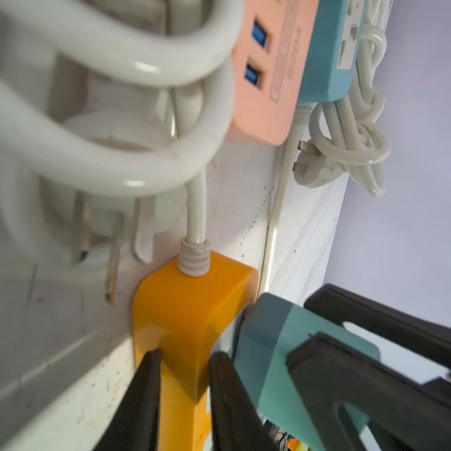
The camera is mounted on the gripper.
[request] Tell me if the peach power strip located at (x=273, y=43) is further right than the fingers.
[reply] yes
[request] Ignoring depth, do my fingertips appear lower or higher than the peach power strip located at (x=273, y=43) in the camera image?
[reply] In the camera image, the fingertips appear lower than the peach power strip located at (x=273, y=43).
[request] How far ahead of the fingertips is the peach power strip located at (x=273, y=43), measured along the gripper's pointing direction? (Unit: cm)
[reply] Along the gripper's pointing direction, the peach power strip located at (x=273, y=43) lies ahead of the fingertips by 2.5 cm.
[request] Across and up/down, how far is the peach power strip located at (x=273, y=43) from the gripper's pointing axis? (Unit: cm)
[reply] To line the gripper up with the peach power strip located at (x=273, y=43) in its own frame, it should move 2.4 cm right and 9.8 cm up.
